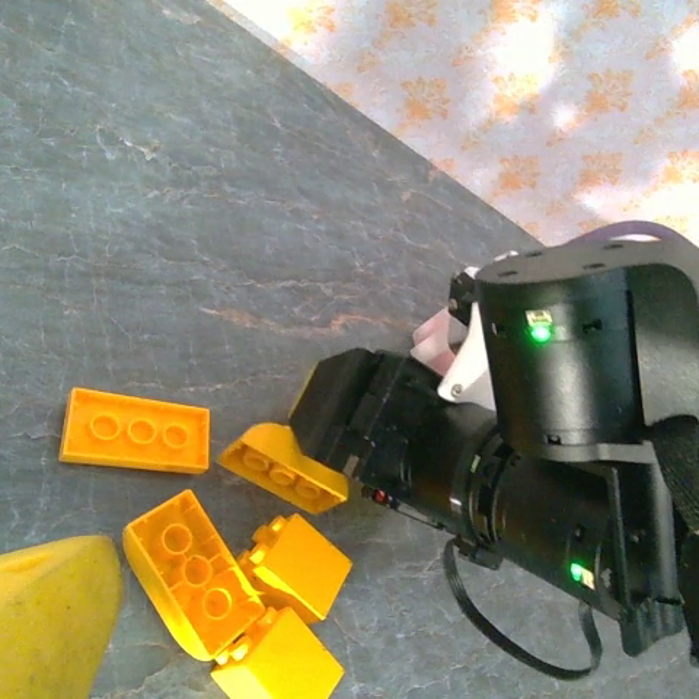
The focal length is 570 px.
Q1. how wide the flat plate is? (in cm) Just the number.
A1. 3.3

Q2. Let me know the length of the flat plate. (in cm) Just the number.
A2. 6.5

